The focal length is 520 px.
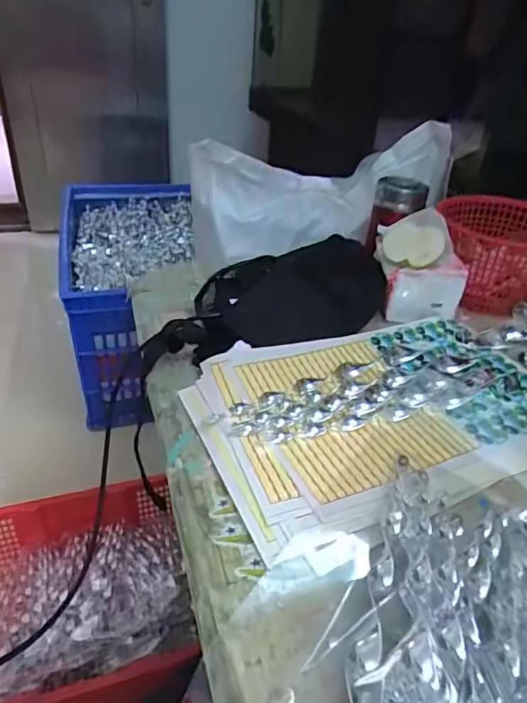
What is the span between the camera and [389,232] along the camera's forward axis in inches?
27.49

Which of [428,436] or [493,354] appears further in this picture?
[493,354]

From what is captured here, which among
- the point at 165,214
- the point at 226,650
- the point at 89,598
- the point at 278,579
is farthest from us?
the point at 165,214

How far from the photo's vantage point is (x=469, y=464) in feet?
1.534

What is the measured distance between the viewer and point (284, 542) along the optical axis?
15.35 inches

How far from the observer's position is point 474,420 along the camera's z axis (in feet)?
1.699

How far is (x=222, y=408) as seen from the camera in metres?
0.495

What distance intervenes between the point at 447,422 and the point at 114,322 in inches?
34.81

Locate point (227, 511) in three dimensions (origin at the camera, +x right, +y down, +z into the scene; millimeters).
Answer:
(-29, 130, 420)

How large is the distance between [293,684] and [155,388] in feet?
0.996

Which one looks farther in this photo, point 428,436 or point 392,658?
point 428,436

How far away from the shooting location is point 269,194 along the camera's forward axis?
836 mm

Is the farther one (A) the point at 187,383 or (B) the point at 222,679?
(A) the point at 187,383

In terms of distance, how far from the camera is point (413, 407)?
51.7 cm

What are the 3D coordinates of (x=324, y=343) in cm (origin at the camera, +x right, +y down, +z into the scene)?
(7.2, -1.0, 60.8)

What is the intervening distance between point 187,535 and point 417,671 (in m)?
0.191

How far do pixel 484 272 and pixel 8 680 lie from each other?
876 millimetres

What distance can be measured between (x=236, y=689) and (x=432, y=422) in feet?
0.985

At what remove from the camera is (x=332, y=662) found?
0.322 metres

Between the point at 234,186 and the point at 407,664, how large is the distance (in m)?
0.721

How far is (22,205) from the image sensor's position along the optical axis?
2408 mm

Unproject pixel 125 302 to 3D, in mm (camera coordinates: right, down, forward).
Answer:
(-315, -112, 1175)

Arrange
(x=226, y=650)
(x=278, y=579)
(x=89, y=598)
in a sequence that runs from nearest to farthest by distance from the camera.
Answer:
(x=226, y=650) < (x=278, y=579) < (x=89, y=598)
